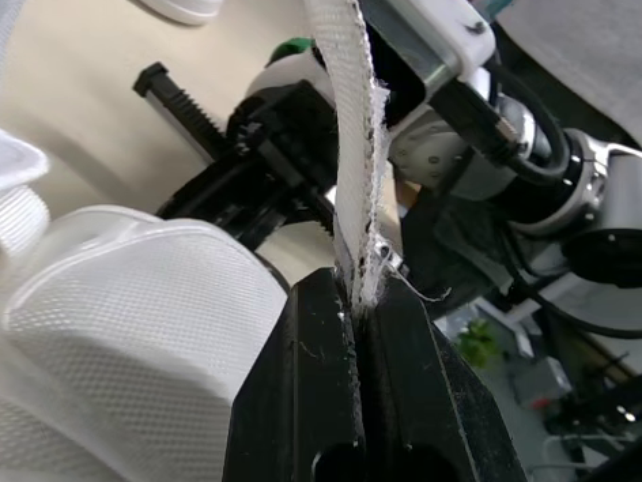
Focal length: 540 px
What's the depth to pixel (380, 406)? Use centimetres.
6.3 centimetres.

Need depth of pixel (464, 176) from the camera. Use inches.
10.8 inches.

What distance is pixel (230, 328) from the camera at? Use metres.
0.123 metres.

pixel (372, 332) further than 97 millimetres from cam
No.

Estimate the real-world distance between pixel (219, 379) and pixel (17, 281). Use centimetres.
4.8 centimetres.

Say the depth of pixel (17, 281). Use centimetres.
11.1 centimetres.

